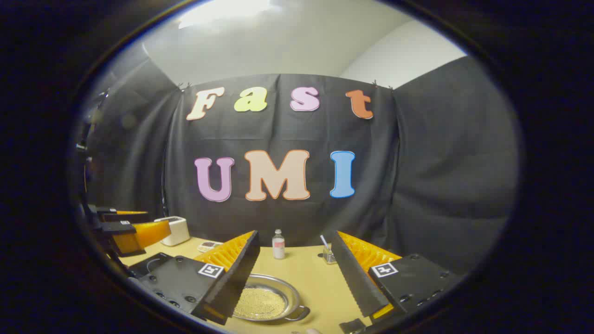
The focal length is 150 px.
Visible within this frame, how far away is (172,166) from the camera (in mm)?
754

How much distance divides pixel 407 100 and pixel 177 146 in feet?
5.535

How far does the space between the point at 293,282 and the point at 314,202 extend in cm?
52.2

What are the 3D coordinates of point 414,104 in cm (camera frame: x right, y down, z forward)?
(81.7, -52.5, 70.2)

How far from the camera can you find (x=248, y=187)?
830 millimetres

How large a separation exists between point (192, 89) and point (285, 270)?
1488mm

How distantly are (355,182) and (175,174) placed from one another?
1.200m

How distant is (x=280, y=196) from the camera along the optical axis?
2.759 feet

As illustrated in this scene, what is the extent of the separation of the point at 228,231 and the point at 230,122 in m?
0.789

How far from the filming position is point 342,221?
33.78 inches

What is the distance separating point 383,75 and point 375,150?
1.005 meters

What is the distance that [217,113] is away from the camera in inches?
32.11

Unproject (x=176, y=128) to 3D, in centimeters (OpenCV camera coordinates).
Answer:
(-87.9, -34.5, 76.9)

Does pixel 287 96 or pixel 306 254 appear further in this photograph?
pixel 287 96

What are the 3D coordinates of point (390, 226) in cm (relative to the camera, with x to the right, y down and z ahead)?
(66.0, 45.1, 84.6)

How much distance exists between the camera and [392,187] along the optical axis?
881mm

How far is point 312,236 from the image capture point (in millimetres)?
851

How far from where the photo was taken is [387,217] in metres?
0.874

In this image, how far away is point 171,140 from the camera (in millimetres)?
753

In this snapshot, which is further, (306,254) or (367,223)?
(367,223)
